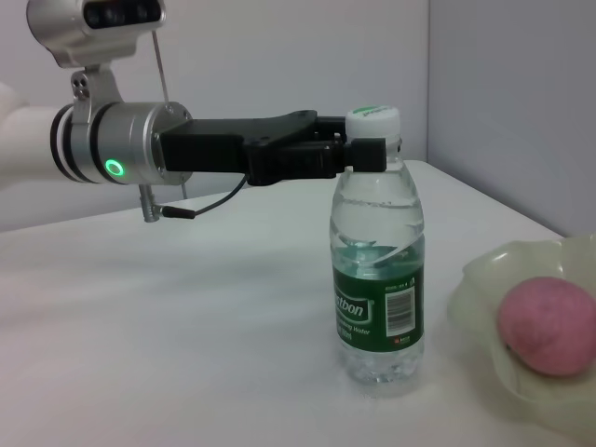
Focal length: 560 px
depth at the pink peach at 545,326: 14.1 in.
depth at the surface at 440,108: 30.8 in.
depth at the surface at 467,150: 28.9 in.
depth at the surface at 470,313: 14.7 in.
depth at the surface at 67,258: 23.1 in.
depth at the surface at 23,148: 15.4 in.
